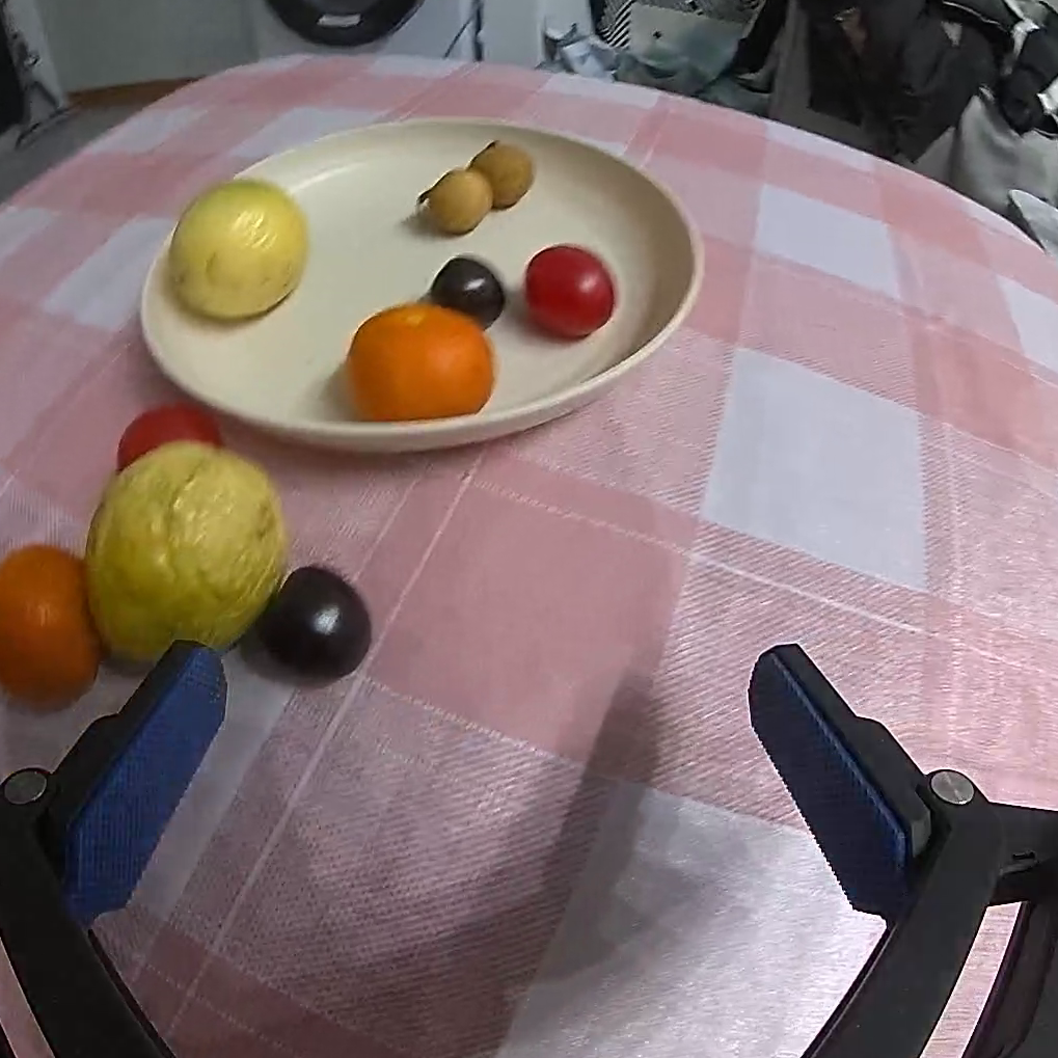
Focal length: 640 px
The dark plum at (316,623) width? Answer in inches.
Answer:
1.0
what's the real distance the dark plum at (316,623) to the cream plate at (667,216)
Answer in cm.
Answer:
19.4
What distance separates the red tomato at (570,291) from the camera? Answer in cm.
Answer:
19.6
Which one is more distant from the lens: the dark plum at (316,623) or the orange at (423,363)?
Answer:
orange
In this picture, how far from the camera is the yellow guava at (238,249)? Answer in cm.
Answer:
19.4
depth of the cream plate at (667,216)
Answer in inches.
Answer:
8.9
